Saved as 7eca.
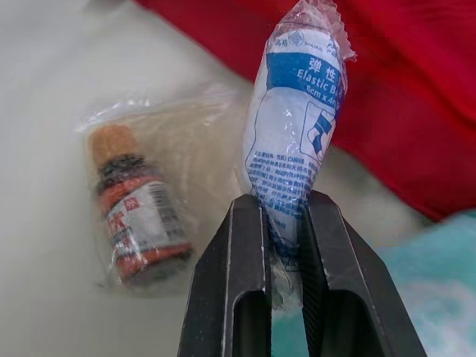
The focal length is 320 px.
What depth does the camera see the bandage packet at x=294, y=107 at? 8.1 centimeters
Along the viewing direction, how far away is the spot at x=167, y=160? 13.9 centimeters
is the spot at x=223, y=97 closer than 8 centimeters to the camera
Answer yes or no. No
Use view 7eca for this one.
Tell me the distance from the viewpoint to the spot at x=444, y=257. 10.3 centimeters
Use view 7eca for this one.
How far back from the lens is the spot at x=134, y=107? 15.5 centimeters
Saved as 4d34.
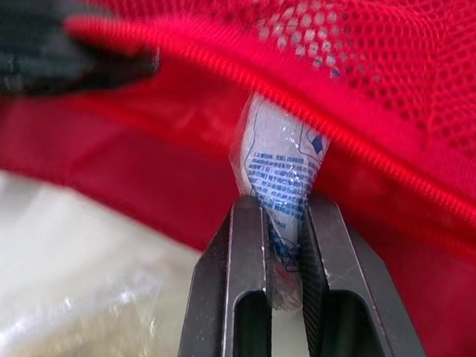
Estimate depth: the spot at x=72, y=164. 13.0 centimeters
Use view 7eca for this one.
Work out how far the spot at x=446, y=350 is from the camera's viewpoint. 9.4 centimeters
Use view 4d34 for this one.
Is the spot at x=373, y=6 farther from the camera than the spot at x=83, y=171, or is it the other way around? The spot at x=83, y=171
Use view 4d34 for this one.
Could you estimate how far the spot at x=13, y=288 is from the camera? 12.5 centimeters
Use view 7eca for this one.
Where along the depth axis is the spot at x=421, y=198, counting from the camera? 13.4 centimeters
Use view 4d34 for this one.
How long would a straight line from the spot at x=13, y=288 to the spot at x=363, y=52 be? 15.1 centimeters
